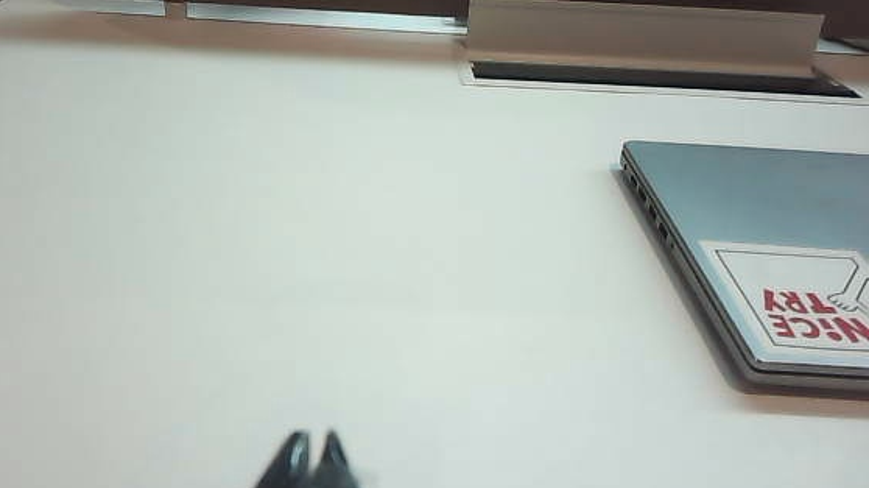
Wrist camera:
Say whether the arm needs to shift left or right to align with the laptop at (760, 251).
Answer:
right
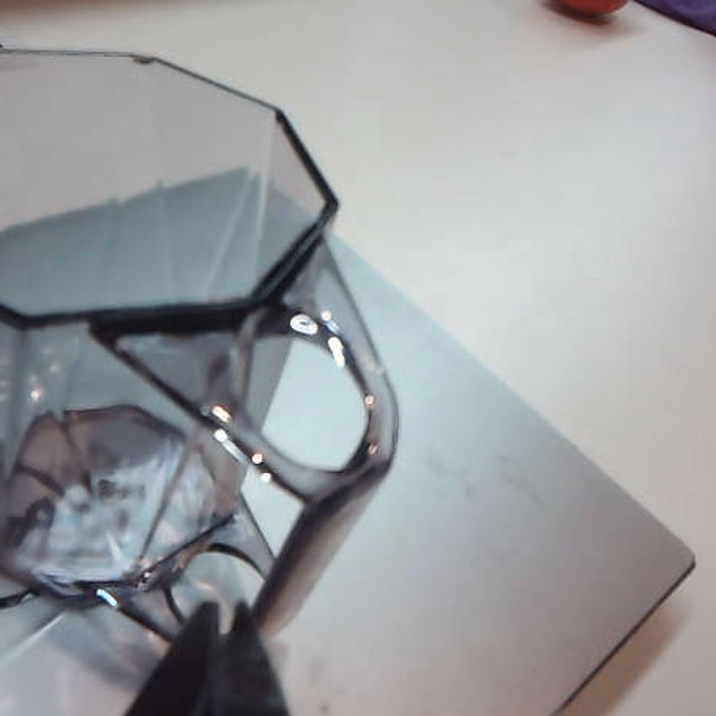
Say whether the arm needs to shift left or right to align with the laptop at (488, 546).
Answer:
right
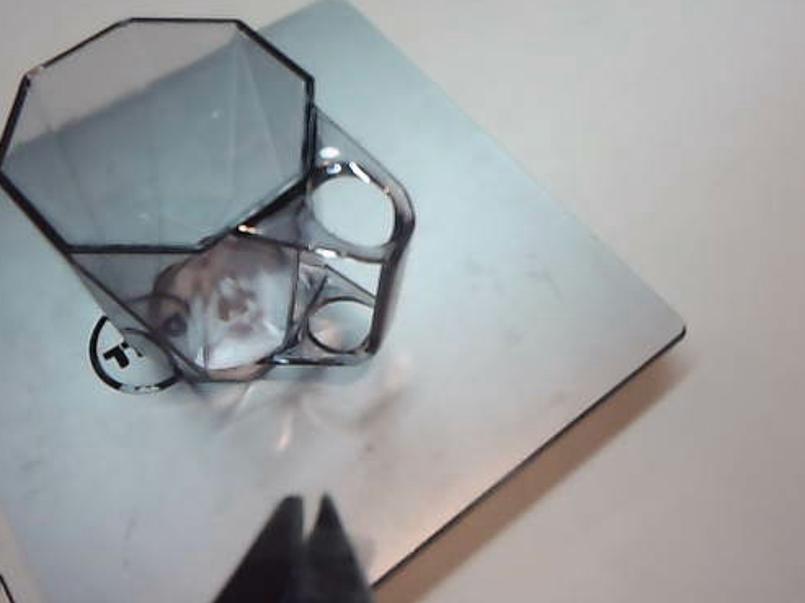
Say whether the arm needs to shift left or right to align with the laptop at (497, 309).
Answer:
right
